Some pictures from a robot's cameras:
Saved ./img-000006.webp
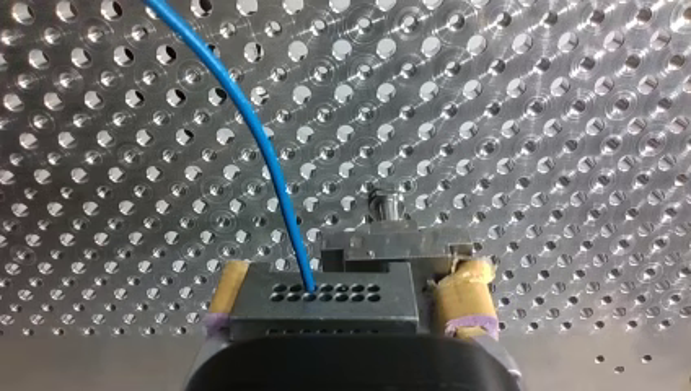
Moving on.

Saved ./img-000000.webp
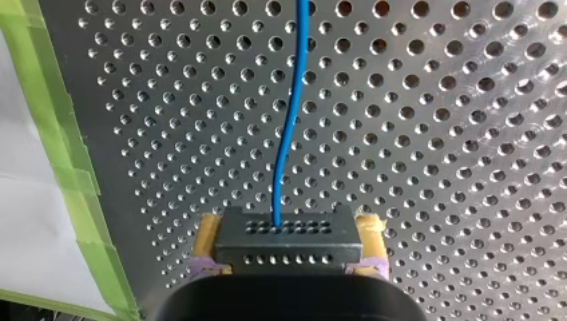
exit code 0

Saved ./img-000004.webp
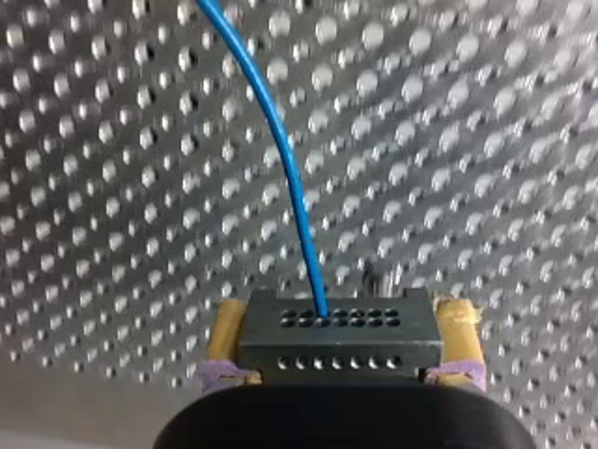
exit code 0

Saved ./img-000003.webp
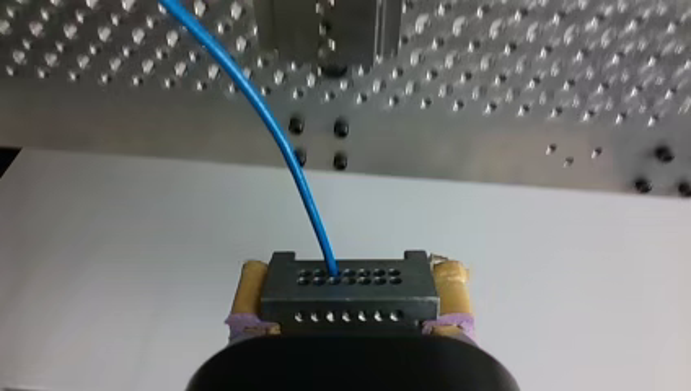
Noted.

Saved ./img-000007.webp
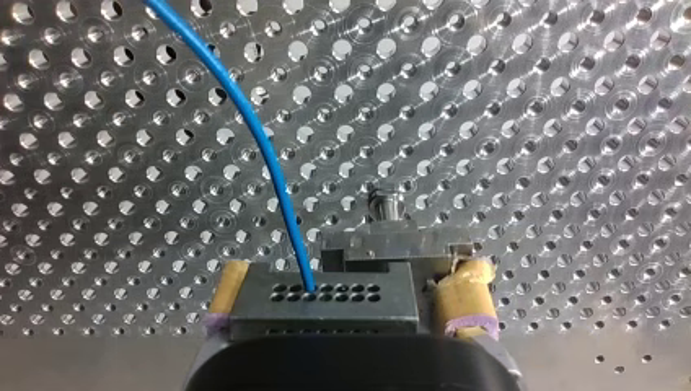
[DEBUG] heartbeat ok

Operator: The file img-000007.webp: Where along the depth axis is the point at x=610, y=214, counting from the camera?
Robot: Approx. 259 mm
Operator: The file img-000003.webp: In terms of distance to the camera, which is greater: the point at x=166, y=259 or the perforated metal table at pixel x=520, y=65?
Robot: The point at x=166, y=259
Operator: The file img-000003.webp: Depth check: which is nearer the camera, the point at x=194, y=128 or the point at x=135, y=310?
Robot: The point at x=194, y=128
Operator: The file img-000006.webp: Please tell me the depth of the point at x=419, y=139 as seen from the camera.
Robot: Approx. 242 mm
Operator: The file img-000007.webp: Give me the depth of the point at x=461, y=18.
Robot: Approx. 213 mm
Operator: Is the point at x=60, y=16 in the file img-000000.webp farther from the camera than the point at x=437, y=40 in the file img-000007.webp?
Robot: Yes
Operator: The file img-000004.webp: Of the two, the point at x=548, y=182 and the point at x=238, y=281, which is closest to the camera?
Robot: The point at x=548, y=182
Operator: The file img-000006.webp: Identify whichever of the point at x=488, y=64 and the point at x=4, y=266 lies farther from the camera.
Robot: The point at x=4, y=266
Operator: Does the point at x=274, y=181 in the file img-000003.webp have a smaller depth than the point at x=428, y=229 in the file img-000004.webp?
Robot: No
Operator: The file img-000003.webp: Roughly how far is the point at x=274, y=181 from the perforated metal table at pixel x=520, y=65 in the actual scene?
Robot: Approx. 189 mm
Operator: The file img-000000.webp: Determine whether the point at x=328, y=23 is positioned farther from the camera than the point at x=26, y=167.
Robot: No
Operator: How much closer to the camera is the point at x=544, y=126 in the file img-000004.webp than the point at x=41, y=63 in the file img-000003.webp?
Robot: 63 mm
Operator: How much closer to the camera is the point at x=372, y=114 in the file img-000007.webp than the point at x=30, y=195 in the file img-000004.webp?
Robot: 67 mm
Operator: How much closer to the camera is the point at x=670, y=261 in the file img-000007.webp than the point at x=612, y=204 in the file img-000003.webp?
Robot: 85 mm
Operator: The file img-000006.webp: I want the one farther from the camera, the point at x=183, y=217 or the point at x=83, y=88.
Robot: The point at x=183, y=217
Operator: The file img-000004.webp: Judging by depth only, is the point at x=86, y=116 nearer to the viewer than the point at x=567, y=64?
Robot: No
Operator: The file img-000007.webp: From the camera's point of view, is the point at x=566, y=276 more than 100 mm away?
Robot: Yes
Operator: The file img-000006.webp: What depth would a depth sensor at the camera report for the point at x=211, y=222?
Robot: Approx. 271 mm
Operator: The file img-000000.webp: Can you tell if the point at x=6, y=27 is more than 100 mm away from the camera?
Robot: Yes
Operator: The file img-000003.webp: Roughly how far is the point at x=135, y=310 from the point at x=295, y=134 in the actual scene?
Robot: Approx. 267 mm
